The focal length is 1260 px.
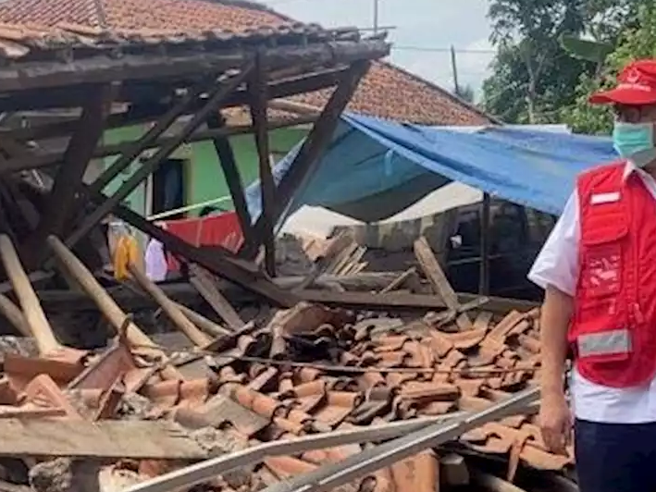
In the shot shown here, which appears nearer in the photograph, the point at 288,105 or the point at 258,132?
the point at 258,132

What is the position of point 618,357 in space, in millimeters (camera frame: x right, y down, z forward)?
(768, 295, 3313)

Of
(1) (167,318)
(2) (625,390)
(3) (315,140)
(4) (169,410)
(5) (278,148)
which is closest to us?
(2) (625,390)

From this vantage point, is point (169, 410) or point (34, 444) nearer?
point (34, 444)

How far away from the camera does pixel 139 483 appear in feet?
13.0

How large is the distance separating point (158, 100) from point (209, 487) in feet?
19.2

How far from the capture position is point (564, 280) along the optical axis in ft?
11.4

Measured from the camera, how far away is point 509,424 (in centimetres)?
525

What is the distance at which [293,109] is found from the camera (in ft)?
45.3

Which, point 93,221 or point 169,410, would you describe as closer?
point 169,410

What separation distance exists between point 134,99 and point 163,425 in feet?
18.5

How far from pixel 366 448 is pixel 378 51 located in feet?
18.7

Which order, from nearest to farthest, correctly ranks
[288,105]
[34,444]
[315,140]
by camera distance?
[34,444] < [315,140] < [288,105]

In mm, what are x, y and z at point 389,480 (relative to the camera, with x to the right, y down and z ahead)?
(226, 862, 4668)

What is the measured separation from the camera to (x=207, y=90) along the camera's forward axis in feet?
30.4

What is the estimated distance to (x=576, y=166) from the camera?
11.2 meters

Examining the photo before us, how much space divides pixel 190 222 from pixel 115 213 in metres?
5.40

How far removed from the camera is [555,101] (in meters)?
27.1

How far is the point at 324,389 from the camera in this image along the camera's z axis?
569 centimetres

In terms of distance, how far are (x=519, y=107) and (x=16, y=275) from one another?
21348 mm

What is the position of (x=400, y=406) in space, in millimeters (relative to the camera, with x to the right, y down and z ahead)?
(306, 677, 5346)

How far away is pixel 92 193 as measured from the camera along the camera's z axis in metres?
8.98

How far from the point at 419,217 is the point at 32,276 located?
5.88 metres
